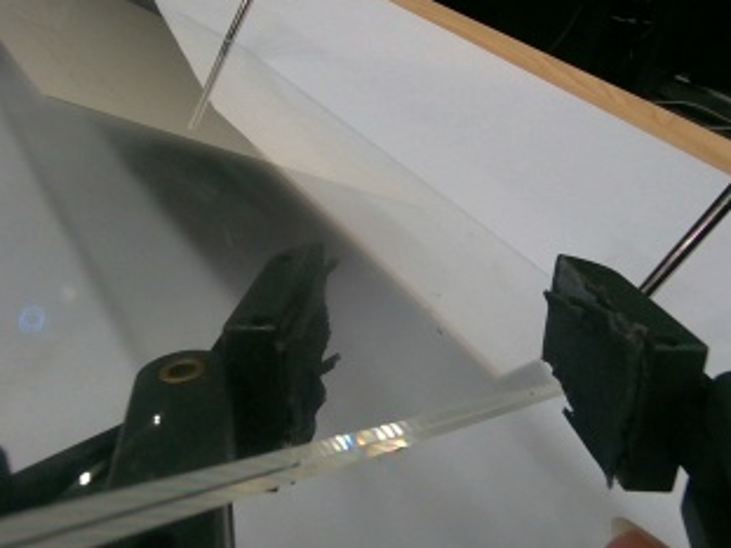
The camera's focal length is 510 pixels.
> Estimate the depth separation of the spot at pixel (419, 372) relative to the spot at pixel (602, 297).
95 mm
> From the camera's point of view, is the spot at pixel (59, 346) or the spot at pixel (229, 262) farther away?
the spot at pixel (229, 262)
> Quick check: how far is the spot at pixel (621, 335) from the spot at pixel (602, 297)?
9 mm
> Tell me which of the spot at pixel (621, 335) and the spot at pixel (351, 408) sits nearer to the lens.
the spot at pixel (621, 335)
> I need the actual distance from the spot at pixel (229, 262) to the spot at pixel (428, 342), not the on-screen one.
87 mm
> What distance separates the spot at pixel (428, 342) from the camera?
187 mm
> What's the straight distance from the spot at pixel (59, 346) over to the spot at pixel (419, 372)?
124 mm
